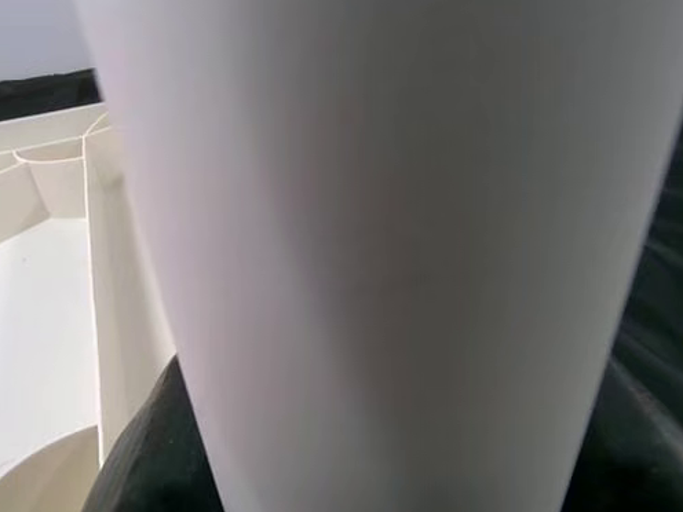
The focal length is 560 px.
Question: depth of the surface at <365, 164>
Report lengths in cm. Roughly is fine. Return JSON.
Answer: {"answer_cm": 5}

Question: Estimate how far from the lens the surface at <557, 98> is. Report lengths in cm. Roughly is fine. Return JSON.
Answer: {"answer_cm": 5}

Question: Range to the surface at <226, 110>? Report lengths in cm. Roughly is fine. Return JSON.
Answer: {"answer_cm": 5}

